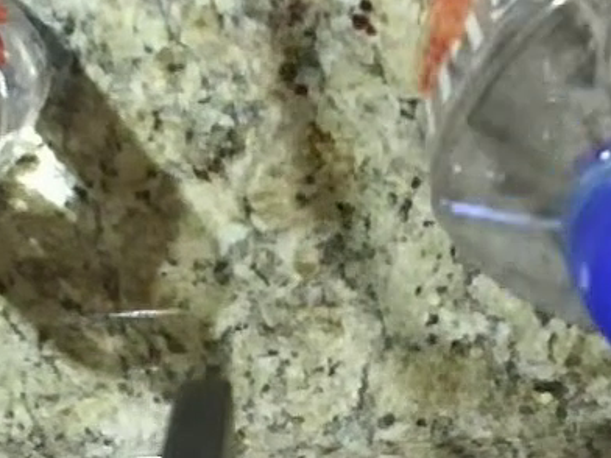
Could you tell me how far apart the spot at pixel (172,144) and the spot at pixel (159,49) really are? Measure in meters. Roughly is fine. Tell me briefly. -> roughly 0.03m
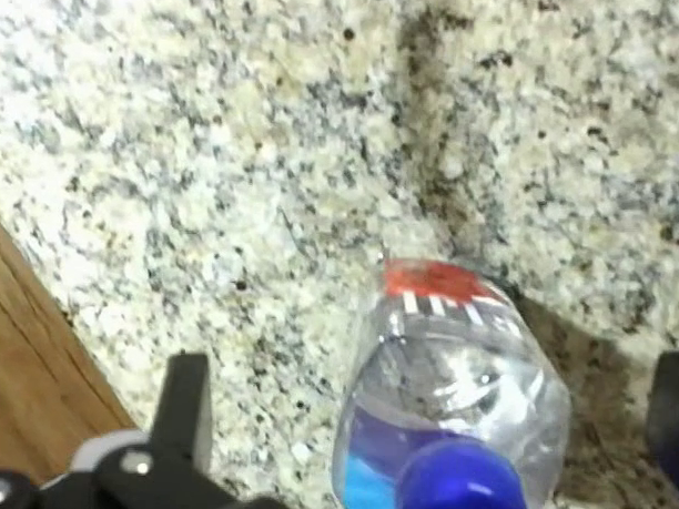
Could you tell me how far apart the spot at pixel (668,115) and the labelled bottle located at (457,383) really are? Measure in meters. Roughly is fine. Tell me briefly. -> roughly 0.18m
